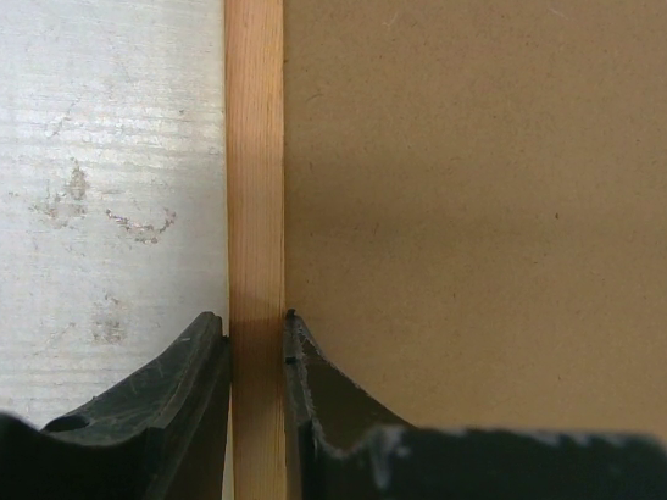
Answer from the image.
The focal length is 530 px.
Question: Depth reading at pixel (273, 129)? Tell me briefly.
Answer: Pixel (273, 129) lies at roughly 14.0cm from the camera.

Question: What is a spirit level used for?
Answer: It's used to check whether a surface is perfectly horizontal or vertical.

Question: Depth of pixel (587, 165) from the viewer? Answer in a sentence.
Answer: Seen from the camera, pixel (587, 165) lies at a depth of 16.5cm.

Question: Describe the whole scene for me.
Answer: A straight strip of light wood runs from the top to the bottom of the view, with my two dark gripper fingers on either side of it near the bottom. To the left is a pale, whitish surface with some scuffed, brownish marks. To the right is a plain brown board with a few small dark specks.

Question: Compute the depth of pixel (442, 195) in camera coordinates. Tell me briefly.
Answer: In camera coordinates, pixel (442, 195) has a depth of 15.6cm.

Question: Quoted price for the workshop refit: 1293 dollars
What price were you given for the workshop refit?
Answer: The quoted price was 1293 dollars.

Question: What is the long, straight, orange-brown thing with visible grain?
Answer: It's a strip of wood.

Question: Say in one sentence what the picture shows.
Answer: My dark gripper fingers are on either side of a strip of wood that runs between a scuffed whitish surface and a plain brown board.

Question: Can you tell how far the wood strip at (254, 149) is from the camera? Tell me briefly.
Answer: The wood strip at (254, 149) sits 13.9cm from the camera.

